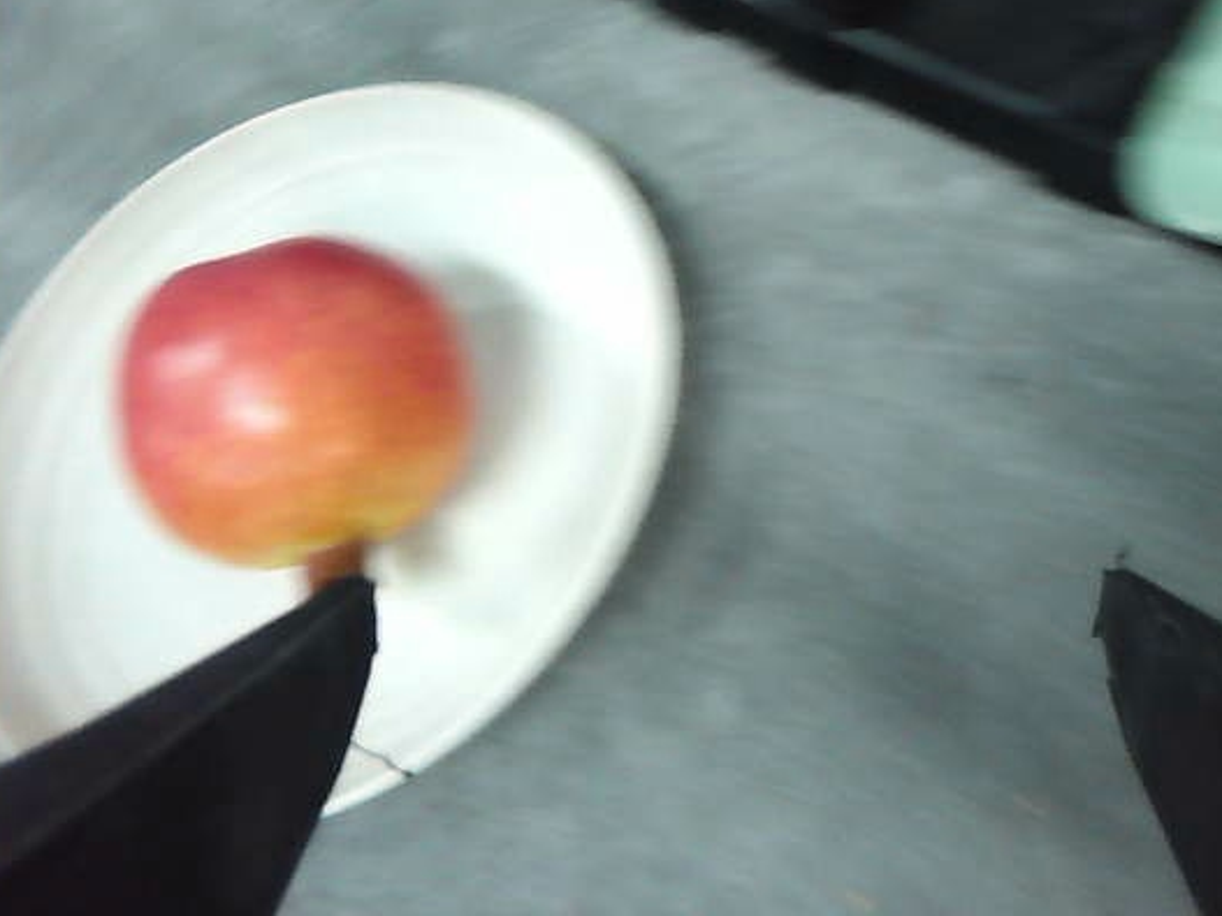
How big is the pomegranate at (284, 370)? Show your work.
True size ≈ 6.8 cm
Endpoints: (252, 252), (332, 547)
Size in the image = sqrt((332 - 252)^2 + (547 - 252)^2) = 306 px
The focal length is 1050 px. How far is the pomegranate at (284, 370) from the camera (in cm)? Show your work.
Distance from the camera = focal length * true size / size in the image = 1050 * 6.8 / 306 = 23.3 cm
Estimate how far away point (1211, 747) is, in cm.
9.1
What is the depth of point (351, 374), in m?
0.224
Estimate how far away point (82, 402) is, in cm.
30.3
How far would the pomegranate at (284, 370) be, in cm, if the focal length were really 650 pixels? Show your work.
Distance from the camera = focal length * true size / size in the image = 650 * 6.8 / 306 = 14.4 cm
